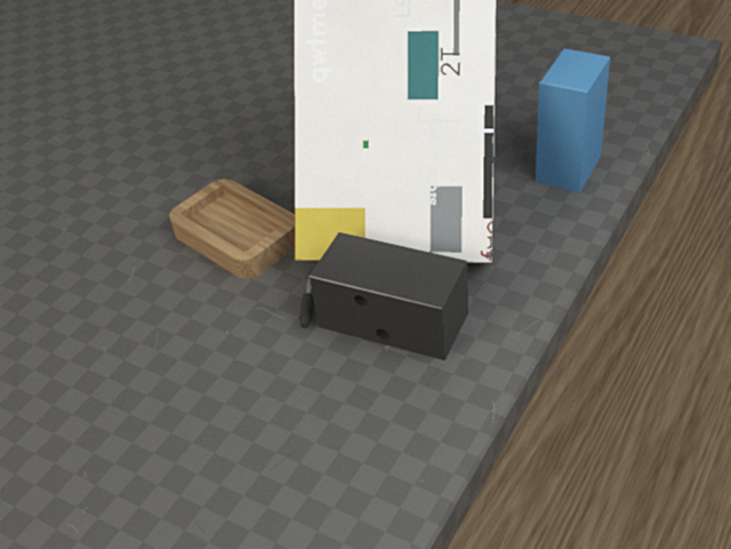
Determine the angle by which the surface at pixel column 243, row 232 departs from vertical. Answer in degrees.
90
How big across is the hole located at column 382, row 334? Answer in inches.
0.4
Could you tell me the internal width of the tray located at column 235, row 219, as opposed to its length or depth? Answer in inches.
1.6
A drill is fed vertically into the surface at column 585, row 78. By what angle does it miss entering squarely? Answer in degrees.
0
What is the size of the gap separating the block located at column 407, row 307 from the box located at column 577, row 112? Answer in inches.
5.5
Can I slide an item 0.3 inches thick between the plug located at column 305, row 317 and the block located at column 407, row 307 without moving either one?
nope
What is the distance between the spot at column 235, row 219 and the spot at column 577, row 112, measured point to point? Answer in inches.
9.8
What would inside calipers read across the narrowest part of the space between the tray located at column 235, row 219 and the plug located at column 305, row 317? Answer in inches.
1.3
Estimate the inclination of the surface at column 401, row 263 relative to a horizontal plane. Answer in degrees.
0
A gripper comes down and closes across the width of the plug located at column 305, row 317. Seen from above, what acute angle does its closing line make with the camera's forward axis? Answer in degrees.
87
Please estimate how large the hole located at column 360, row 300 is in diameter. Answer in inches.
0.3
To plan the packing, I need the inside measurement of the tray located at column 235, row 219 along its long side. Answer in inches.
2.7
